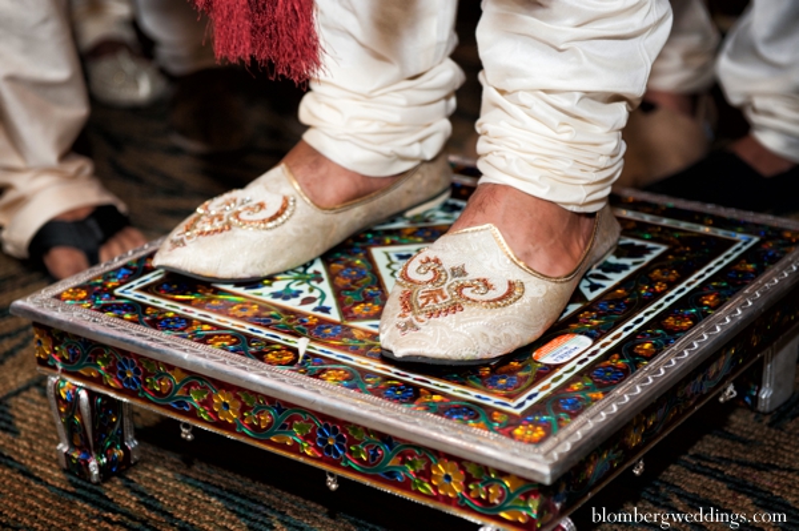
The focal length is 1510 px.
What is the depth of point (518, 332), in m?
1.052
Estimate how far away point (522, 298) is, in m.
1.062
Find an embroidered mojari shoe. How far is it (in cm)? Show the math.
Position in the image: (286, 224)
Opposite edges: (153, 261), (449, 184)
Apparent span = √((449 − 153)² + (261 − 184)²) = 306 px
Physical span ≈ 23.9 cm
Depth = focal length × physical span / apparent span = 1510 × 23.9 / 306 = 117.9 cm
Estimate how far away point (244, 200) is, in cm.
119.2
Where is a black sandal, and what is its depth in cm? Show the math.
Position in the image: (79, 233)
Opposite edges: (28, 249), (128, 220)
Apparent span = √((128 − 28)² + (249 − 220)²) = 104 px
Physical span ≈ 10.0 cm
Depth = focal length × physical span / apparent span = 1510 × 10.0 / 104 = 145.2 cm
